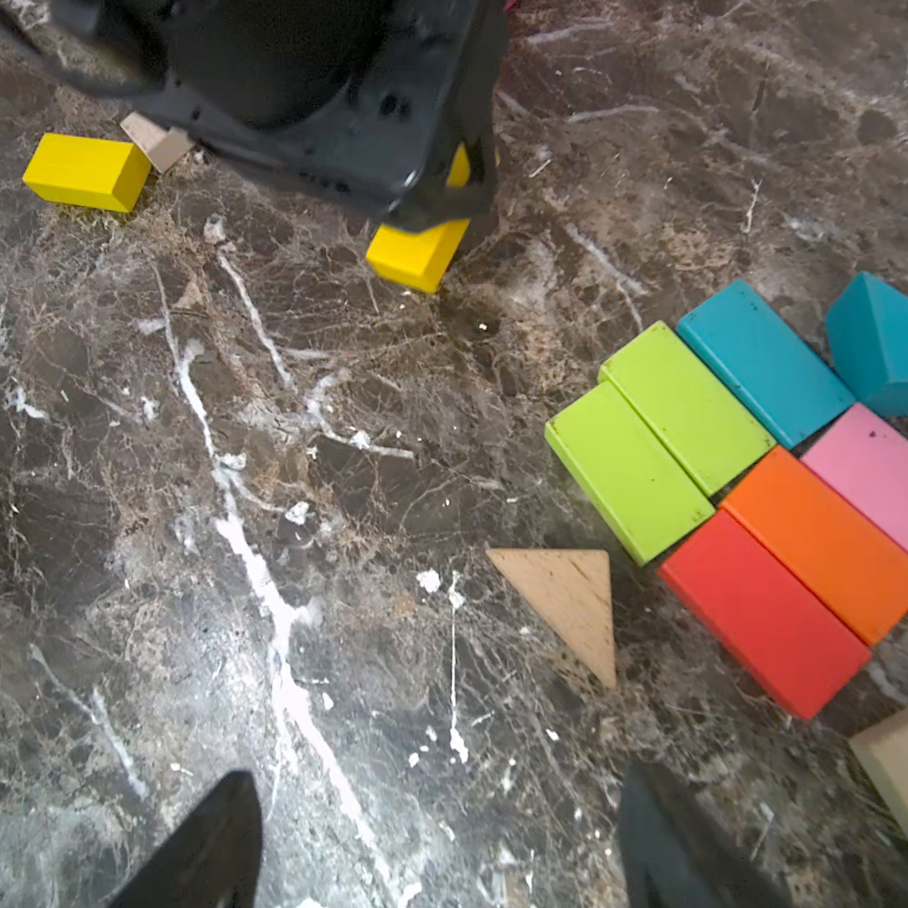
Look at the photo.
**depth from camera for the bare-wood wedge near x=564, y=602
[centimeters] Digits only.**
18

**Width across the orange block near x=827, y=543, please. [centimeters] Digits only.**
3

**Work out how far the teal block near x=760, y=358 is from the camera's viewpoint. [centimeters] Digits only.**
21

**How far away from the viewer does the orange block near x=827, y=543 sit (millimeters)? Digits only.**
187

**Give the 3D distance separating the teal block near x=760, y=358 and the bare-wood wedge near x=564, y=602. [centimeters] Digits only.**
11

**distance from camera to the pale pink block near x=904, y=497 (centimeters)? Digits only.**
19

